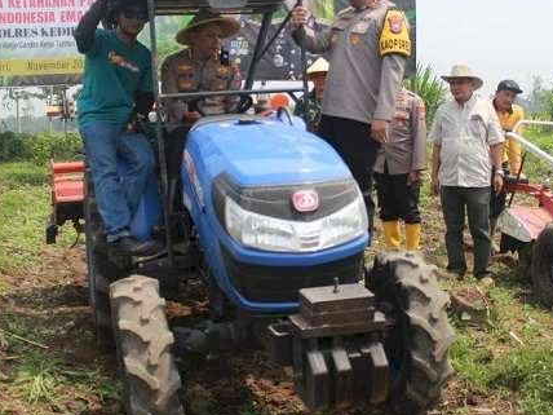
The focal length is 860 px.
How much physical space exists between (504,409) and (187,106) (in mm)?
2400

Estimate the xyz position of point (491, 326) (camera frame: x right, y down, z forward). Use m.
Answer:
(1.41, 0.78, 5.63)

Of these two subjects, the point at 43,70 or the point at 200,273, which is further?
the point at 43,70

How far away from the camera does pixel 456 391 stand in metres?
4.75

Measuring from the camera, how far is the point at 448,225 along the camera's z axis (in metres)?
7.29

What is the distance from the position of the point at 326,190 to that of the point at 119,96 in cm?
184

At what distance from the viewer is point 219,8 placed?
4741 mm

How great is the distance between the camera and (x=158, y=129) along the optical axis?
454cm

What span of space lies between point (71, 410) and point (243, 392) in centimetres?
93

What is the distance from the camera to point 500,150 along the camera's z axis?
287 inches

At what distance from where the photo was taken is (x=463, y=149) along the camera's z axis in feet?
23.1

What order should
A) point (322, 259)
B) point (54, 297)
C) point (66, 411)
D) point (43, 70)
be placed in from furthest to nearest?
1. point (43, 70)
2. point (54, 297)
3. point (66, 411)
4. point (322, 259)

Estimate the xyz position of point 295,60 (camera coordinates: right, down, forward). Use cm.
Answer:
(30, -233, 1359)

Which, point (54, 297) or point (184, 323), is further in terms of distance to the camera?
point (54, 297)

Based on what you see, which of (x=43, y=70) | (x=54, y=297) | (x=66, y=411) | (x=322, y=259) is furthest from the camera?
(x=43, y=70)

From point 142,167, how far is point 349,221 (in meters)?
1.48

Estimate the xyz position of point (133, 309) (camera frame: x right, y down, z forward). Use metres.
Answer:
(-0.65, 0.47, 3.98)

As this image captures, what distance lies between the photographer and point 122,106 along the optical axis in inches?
204

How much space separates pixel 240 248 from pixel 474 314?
101 inches

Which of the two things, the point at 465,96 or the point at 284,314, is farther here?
the point at 465,96

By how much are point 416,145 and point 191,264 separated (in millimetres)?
2852

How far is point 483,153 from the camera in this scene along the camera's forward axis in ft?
23.2

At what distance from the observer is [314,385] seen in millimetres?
3523
